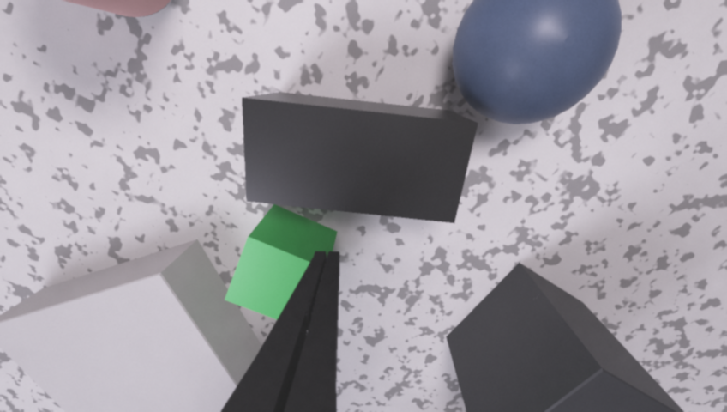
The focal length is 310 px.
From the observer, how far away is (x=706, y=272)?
22.2cm

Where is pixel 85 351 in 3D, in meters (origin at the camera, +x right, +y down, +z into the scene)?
(-0.190, 0.099, 0.213)

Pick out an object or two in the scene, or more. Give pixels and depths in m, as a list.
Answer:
- box [546, 355]: 0.168 m
- ball [533, 55]: 0.116 m
- block [355, 155]: 0.141 m

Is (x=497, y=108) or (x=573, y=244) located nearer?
(x=497, y=108)

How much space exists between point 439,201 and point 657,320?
0.23 meters

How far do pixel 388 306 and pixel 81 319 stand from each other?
0.21 metres

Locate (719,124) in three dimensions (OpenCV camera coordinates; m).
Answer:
(0.211, -0.048, 0.184)

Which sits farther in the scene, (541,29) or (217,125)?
(217,125)

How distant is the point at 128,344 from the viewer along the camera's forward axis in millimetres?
209

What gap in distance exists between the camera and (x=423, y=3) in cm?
16.6

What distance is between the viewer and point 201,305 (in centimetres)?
21.0

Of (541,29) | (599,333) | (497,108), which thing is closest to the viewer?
(541,29)

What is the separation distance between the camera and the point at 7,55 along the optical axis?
0.18 m

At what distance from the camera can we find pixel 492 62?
12.5cm

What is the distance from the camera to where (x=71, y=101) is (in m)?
0.19

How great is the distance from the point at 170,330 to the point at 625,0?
1.069 ft

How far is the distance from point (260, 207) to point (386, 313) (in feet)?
0.41

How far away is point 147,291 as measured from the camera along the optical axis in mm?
191
